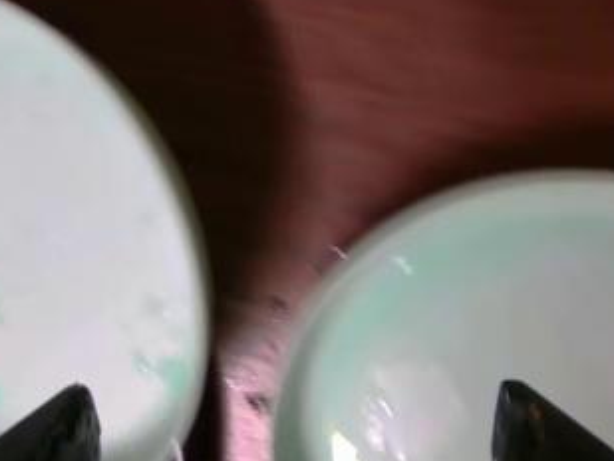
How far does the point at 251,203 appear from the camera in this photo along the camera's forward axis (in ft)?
0.753

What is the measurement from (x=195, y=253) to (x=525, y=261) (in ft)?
0.340

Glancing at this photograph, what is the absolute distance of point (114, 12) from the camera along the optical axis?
22.5cm

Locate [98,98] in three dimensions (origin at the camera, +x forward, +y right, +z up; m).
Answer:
(0.192, -0.064, 0.040)

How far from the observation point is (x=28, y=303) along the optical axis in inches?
9.08

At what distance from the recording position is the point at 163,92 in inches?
8.96

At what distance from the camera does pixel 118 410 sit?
23.3 cm

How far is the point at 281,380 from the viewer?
211 mm

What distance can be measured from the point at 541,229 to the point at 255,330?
0.105 m

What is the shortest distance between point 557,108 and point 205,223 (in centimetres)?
12.5

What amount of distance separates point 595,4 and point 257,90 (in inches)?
4.36

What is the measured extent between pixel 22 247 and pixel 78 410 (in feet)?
0.503

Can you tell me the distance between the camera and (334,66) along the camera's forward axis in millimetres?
215

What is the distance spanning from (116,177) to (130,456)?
101 millimetres

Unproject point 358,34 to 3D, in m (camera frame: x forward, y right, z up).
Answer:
(0.212, 0.017, 0.065)

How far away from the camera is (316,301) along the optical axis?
0.201 meters

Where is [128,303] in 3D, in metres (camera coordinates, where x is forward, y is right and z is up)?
(0.217, -0.060, -0.024)

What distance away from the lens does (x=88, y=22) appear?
0.748 feet
